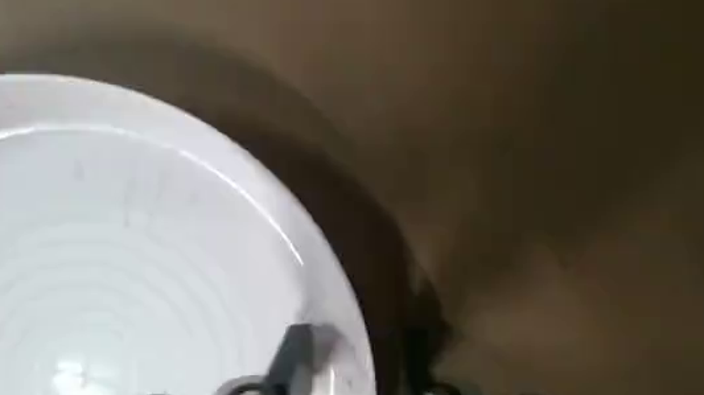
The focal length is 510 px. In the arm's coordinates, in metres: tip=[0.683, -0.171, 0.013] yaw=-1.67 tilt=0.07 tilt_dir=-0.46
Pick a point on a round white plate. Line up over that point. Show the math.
Round white plate: at (140, 260)
Spot straight below the gripper: (359, 350)
Offset right in the picture ≈ -0.065 m
Offset up in the picture ≈ 0.029 m
Picture right, in the arm's axes = (cos(yaw), sin(yaw)) = (cos(-1.67), sin(-1.67)) = (-0.099, -0.995)
Picture up, in the arm's axes = (-sin(yaw), cos(yaw)) = (0.995, -0.099)
Move = offset right * picture right + offset up * picture up = -0.065 * (-0.099, -0.995) + 0.029 * (0.995, -0.099) = (0.035, 0.062) m
New position = tip + move = (0.683, -0.171) + (0.035, 0.062) = (0.718, -0.109) m
Distance to move = sqrt(0.035^2 + 0.062^2) = 0.071 m
Lined up before moving (within 0.02 m)? 0.071 >= 0.02, so no
